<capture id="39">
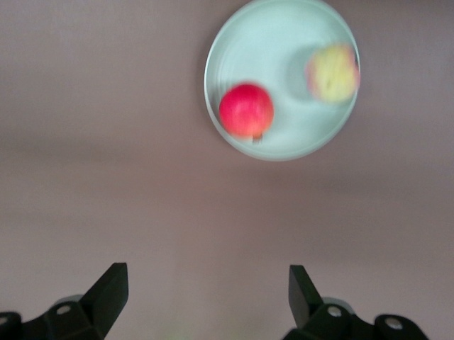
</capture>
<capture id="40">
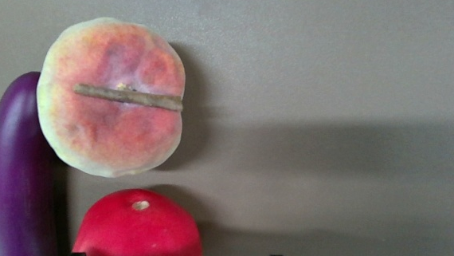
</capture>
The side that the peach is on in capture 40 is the left.
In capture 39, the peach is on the right.
